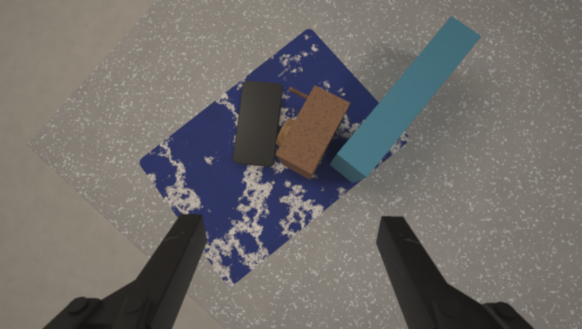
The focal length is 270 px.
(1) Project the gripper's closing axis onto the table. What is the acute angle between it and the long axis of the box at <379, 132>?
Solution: about 51 degrees
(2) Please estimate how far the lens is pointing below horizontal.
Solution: about 82 degrees
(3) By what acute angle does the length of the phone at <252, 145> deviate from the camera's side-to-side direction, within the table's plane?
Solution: about 84 degrees
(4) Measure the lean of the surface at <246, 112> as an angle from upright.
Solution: about 90 degrees
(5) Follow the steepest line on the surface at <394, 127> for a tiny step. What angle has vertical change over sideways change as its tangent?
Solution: about 0 degrees
